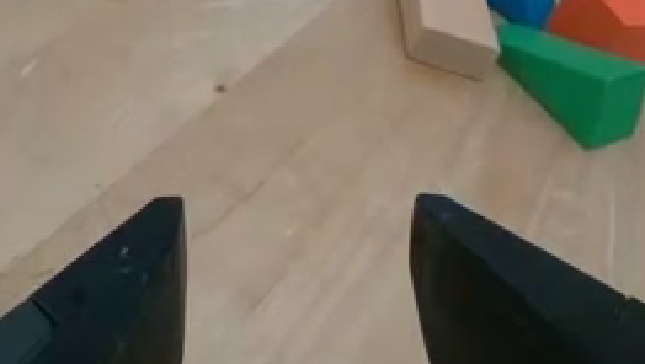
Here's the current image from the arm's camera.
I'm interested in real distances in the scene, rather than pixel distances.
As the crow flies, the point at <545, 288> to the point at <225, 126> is 15.1 cm.
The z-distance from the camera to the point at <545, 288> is 8.0 cm.
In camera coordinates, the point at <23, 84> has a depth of 20.1 cm.
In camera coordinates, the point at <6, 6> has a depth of 21.8 cm.
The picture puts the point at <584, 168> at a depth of 27.6 cm.
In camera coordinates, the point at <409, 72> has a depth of 27.5 cm.
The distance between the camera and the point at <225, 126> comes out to 22.1 cm.
